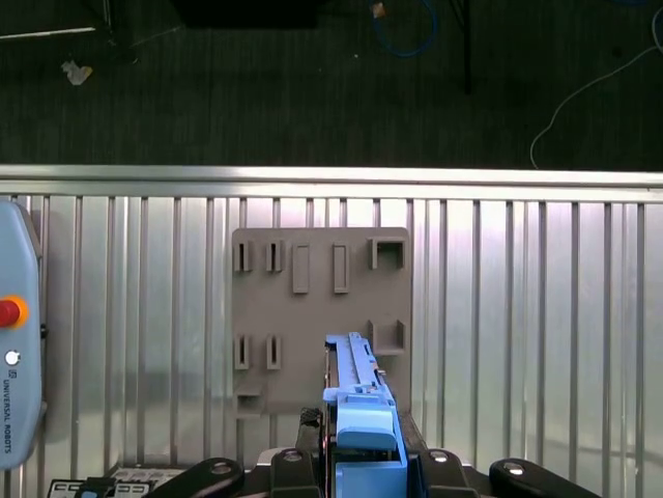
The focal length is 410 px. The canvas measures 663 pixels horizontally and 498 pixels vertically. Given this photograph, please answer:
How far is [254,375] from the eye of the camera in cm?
47.1

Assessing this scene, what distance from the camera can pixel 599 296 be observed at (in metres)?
0.49

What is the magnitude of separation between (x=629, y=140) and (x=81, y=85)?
1791 mm

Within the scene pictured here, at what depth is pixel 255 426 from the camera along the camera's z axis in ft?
1.60

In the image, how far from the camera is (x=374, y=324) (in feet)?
1.51

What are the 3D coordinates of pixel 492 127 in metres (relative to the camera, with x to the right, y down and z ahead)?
(0.520, -0.410, 1.317)

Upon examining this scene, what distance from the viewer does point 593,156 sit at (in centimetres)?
132.1

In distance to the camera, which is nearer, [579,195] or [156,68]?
[579,195]

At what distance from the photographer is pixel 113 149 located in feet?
4.30

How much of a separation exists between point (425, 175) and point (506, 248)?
0.13 m

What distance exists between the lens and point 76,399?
1.599ft

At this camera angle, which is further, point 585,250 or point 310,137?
point 310,137

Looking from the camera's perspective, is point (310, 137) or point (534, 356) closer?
point (534, 356)

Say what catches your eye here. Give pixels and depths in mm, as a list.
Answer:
- teach pendant [16, 342]: 442 mm
- disk [357, 399]: 129 mm

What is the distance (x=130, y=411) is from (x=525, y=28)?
1528 mm

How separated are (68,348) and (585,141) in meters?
1.49

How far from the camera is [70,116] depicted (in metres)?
1.31

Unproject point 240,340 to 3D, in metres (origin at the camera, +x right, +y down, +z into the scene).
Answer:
(-0.104, 0.099, 0.467)
